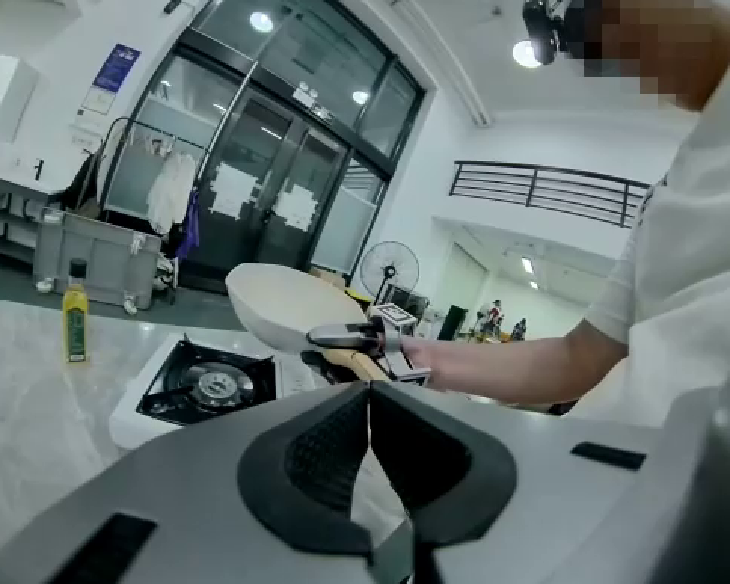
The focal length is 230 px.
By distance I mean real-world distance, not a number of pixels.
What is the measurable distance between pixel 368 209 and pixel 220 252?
230.4cm

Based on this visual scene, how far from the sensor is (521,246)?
3.681 metres

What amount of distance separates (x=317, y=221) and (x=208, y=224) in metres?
1.391

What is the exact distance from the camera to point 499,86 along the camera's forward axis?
2711mm

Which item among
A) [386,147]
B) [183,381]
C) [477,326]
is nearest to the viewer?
[183,381]

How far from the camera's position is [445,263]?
4962 mm

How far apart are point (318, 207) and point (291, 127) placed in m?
1.090

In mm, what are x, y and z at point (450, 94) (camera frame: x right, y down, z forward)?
(1618, -3701, 3259)

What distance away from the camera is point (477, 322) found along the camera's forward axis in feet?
19.782

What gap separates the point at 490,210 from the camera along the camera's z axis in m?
3.446

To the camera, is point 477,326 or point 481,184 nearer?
point 481,184

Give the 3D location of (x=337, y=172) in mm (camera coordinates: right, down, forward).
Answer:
(-391, -1660, 2914)

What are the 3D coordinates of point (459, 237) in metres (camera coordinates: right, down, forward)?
(2.142, -1.218, 4.849)

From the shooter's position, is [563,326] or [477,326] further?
[477,326]

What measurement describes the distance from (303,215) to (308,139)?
3.235ft

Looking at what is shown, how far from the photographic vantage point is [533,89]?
2.419m

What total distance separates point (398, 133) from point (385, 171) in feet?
2.733

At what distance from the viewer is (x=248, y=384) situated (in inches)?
15.01

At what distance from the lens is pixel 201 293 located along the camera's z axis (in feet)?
7.647

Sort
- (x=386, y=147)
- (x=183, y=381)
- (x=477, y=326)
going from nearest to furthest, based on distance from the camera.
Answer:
(x=183, y=381) < (x=386, y=147) < (x=477, y=326)

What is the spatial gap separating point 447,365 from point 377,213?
3.566m

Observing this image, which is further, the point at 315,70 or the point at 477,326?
the point at 477,326

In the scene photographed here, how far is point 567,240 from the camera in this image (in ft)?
8.505
